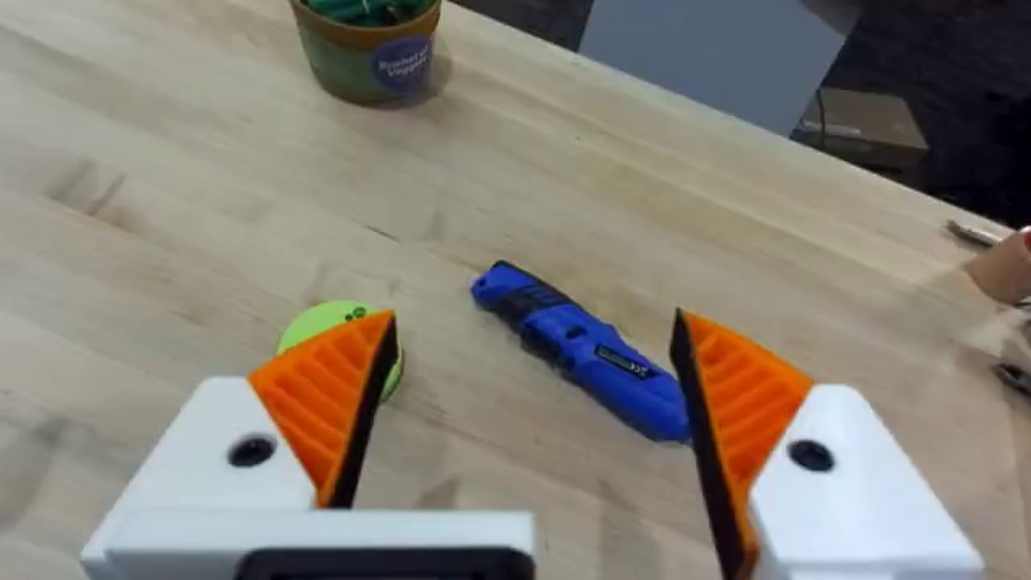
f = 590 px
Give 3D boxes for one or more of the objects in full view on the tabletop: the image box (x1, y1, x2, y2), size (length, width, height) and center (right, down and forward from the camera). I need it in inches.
blue utility knife: [470, 261, 689, 441], [7.7, 1.8, 1.8], [2.0, 2.0, 18.4] in

